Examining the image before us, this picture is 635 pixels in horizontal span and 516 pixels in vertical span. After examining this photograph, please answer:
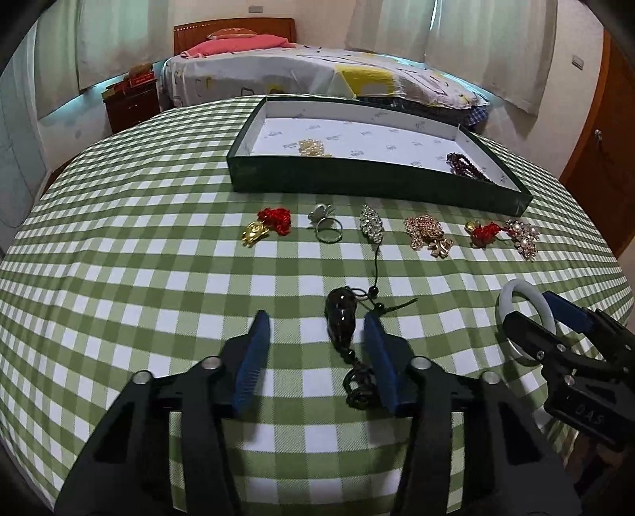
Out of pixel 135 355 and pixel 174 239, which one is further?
pixel 174 239

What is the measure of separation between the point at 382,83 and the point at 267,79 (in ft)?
1.154

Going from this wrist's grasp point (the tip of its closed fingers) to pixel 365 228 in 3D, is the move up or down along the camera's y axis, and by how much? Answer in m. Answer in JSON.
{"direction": "up", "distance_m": 0.055}

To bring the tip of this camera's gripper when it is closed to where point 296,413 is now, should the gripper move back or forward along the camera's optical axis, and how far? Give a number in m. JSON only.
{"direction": "back", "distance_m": 0.032}

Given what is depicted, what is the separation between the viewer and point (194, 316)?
12.5cm

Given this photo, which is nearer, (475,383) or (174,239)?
(475,383)

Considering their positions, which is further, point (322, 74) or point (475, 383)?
point (322, 74)

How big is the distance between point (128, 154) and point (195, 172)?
17.0 cm

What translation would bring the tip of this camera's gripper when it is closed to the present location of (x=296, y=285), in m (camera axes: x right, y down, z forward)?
(-0.013, -0.017, 0.015)

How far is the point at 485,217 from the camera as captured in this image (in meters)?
0.215

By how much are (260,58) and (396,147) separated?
2.146 feet

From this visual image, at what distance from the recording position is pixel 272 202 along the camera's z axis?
0.637ft

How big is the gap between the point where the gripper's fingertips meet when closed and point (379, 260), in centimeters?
6.2

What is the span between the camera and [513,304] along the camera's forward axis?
146 millimetres

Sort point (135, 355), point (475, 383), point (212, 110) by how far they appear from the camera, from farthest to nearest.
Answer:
point (212, 110)
point (135, 355)
point (475, 383)

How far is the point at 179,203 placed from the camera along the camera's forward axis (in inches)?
7.41

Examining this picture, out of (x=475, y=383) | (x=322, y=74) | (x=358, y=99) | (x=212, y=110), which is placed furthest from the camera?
(x=358, y=99)

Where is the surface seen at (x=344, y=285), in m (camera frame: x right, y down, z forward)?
(0.017, 0.018, 0.149)

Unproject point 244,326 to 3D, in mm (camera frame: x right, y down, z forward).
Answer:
(-40, 39, 125)

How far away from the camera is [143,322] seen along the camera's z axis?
117 millimetres

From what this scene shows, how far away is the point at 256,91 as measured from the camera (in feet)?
2.208

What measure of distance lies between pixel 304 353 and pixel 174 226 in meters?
0.139

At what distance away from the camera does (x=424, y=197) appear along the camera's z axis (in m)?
0.209

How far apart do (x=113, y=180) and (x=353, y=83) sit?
1.822ft

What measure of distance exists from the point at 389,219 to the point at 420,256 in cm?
4.2

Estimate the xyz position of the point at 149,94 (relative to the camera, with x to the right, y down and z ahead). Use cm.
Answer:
(-132.6, -126.8, 125.5)

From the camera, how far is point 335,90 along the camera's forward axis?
1.597 ft
